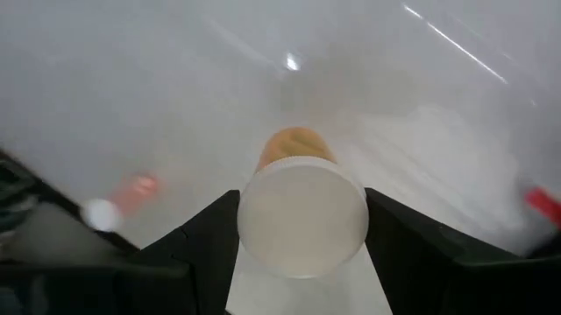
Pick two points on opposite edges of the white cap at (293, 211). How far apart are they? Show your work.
Actual size ≈ 4.1 cm
Edges: (247, 251), (342, 170)
Size in the image = √((342 − 247)² + (251 − 170)²) = 125 px
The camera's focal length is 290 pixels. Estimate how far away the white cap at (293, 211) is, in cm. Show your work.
Distance from the camera = focal length × actual size ÷ size in the image = 290 × 4.1 ÷ 125 = 9.5 cm
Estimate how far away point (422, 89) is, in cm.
20.2
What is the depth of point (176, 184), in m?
0.288
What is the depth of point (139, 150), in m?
0.289
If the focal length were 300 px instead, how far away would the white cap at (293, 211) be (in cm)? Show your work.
Distance from the camera = focal length × actual size ÷ size in the image = 300 × 4.1 ÷ 125 = 9.8 cm
